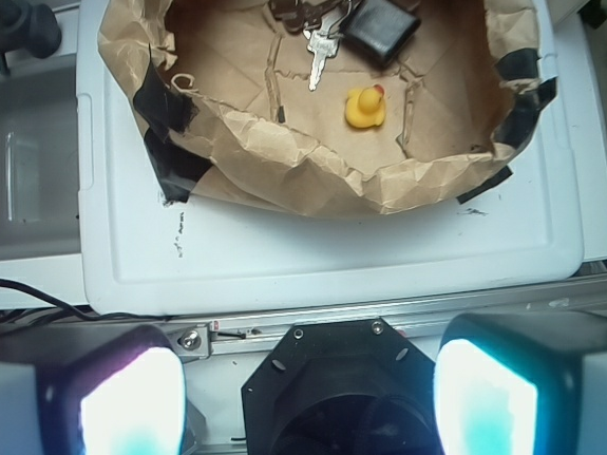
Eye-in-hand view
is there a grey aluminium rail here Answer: Yep
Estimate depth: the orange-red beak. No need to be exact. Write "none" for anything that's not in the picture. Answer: ~27 cm
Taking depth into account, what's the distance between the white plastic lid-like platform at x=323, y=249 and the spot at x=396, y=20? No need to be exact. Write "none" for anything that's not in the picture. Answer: ~19 cm
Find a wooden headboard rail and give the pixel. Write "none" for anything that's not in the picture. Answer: none
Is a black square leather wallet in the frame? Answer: Yep
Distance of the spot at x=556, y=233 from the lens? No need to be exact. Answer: ~29 cm
